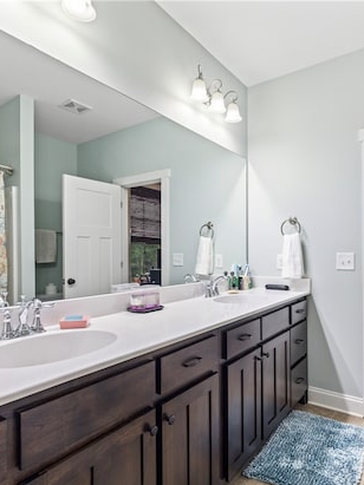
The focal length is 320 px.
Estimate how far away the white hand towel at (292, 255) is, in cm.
240.8
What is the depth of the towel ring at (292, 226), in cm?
249.4
